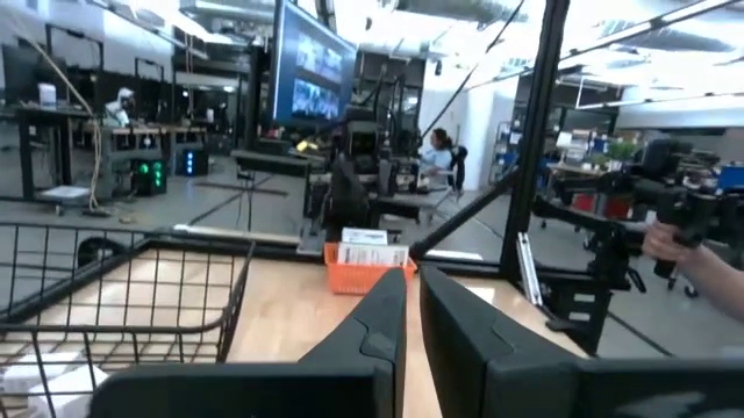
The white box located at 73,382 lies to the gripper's left.
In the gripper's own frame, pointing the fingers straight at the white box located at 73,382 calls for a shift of 255 millimetres left and 177 millimetres down.
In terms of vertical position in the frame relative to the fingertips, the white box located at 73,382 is further down.
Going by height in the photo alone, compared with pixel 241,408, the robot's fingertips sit higher.
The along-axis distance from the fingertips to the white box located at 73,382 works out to 140 millimetres.
